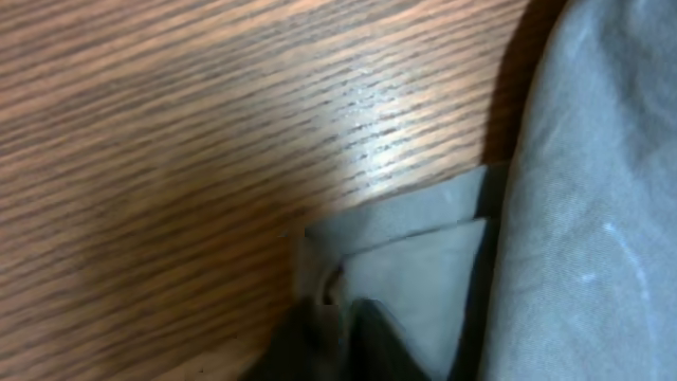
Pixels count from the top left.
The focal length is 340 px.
[request] How far is the cloth at (412, 264) from the surface at (533, 103)?
[reply] 0.059 m
[request] In the actual world, the surface at (417, 17) is how far from the surface at (85, 100)?
[reply] 0.103 m
[request] Distance from camera to the cloth at (412, 264): does it exceed 0.05 m? Reply YES or NO.
[reply] YES
[request] what is distance of the surface at (126, 364) to the camera
[reply] 0.102 m
[request] Is it more than 0.2 m from the camera to the surface at (42, 276)? Reply YES or NO.
[reply] NO
[request] What's the range from the camera to the surface at (417, 17)?
[reply] 0.107 m
[request] Depth reading at the surface at (533, 103)?
[reply] 0.099 m
[request] Tell me if the surface at (85, 100) is beyond 0.17 m from the camera. Reply YES or NO.
[reply] NO
